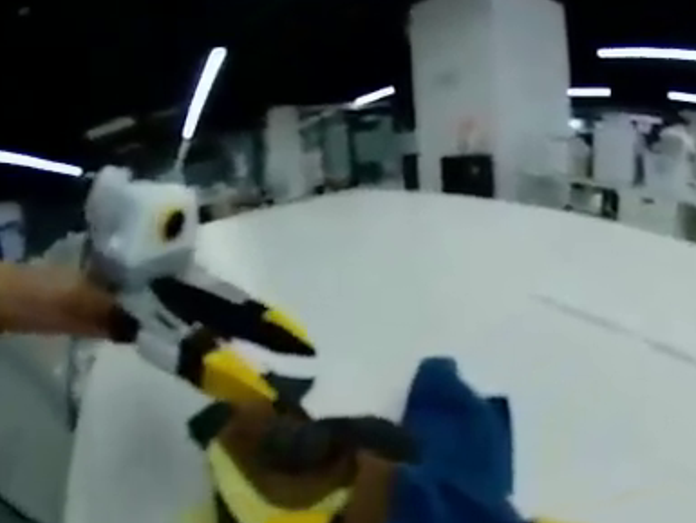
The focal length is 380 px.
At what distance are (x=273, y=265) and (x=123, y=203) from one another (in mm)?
536

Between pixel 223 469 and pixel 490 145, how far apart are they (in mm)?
2867

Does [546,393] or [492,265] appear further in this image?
[492,265]

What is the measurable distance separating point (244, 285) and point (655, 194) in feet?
7.199

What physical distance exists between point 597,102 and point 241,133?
5555 mm

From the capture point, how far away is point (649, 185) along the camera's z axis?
1.741m

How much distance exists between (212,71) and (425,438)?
16.944 ft

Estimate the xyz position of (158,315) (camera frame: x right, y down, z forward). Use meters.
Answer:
(-0.134, 0.030, 0.242)

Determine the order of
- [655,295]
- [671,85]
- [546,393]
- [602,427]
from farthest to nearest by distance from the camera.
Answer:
[671,85] > [655,295] > [546,393] > [602,427]

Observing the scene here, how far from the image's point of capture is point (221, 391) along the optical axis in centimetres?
23.1

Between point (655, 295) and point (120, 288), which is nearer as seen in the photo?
point (120, 288)

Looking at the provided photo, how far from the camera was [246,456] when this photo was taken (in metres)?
0.145

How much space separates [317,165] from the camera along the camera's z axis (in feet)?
20.371

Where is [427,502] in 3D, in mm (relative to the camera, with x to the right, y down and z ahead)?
(29, 95, 126)

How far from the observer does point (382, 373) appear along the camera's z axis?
330 mm

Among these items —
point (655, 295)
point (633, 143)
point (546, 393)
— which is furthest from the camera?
point (633, 143)

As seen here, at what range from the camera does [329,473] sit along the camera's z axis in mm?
148

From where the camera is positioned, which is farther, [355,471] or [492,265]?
[492,265]

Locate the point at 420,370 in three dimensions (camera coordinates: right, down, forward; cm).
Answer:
(5.1, 7.8, 26.0)

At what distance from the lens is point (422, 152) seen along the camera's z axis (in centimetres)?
326.4

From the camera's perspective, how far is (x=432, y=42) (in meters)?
2.849

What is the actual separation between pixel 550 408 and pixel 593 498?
0.308 ft

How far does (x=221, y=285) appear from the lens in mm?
297
